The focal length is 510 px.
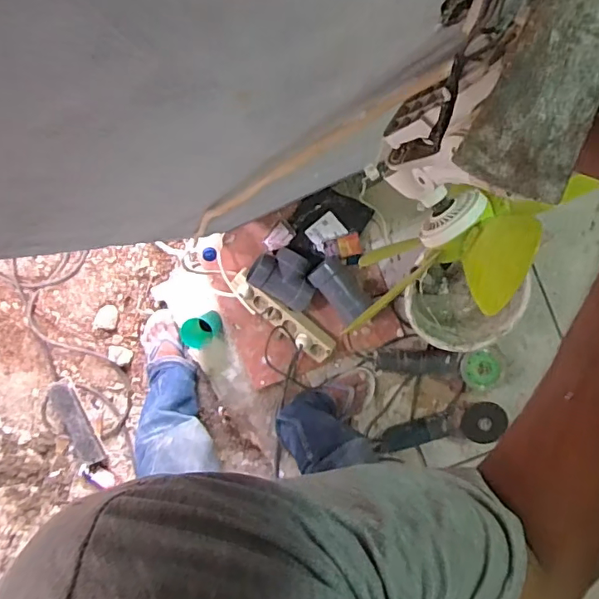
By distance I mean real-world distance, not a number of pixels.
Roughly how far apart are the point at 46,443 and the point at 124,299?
0.47 m

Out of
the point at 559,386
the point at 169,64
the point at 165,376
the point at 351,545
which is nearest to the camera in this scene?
the point at 169,64

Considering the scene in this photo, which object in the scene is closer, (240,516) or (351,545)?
(240,516)

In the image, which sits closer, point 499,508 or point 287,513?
point 287,513

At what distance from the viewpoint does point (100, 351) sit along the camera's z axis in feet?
4.36

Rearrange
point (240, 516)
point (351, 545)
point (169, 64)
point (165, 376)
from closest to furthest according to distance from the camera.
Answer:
point (169, 64)
point (240, 516)
point (351, 545)
point (165, 376)

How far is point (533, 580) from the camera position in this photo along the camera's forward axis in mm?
290

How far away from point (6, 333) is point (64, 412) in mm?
255

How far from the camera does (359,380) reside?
1235 millimetres

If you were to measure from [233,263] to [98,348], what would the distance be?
0.44m

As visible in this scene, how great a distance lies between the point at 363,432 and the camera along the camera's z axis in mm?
1276

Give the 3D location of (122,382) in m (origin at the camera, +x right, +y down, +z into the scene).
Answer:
(-0.473, 0.223, 1.366)

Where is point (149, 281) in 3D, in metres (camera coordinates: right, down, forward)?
(-0.369, -0.044, 1.259)

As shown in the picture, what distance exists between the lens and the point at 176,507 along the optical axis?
21.2 cm

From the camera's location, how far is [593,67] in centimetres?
18.8

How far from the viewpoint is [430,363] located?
1178 millimetres

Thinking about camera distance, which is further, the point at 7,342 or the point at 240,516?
the point at 7,342

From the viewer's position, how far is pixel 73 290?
1282 millimetres

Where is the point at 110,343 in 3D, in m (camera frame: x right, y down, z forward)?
(-0.482, 0.113, 1.306)

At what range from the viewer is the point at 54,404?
135.7 centimetres

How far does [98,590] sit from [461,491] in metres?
0.21

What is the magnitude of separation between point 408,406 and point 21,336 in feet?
3.27

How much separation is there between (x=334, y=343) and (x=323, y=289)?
177mm
